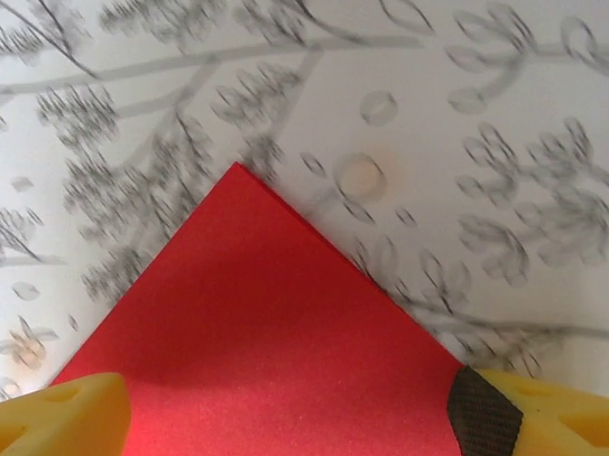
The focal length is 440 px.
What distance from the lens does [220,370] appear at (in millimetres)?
99

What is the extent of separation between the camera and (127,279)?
10.1 cm

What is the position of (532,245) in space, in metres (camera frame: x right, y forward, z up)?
(0.043, 0.085, -0.003)

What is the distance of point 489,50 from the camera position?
78 mm

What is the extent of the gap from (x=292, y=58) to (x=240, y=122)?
0.052 feet

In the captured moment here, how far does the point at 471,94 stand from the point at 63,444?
0.090m

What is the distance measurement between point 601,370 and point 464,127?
0.056 metres

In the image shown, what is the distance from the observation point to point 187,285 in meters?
0.096

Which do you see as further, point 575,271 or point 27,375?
point 27,375

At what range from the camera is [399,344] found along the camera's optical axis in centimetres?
9.3

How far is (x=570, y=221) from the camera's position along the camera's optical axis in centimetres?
8.2

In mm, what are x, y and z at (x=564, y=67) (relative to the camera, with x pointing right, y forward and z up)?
(45, 77, 28)

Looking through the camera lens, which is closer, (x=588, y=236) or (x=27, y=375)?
(x=588, y=236)

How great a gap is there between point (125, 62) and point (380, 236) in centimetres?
6.4

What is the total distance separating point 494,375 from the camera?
0.281 ft

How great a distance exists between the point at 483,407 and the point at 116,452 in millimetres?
72

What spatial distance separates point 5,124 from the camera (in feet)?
0.316

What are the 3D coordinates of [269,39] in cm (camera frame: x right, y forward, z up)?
(-0.7, 8.3, 3.6)

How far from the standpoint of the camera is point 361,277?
0.091 metres

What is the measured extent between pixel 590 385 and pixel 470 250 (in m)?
0.037

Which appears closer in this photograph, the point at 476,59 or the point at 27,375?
the point at 476,59
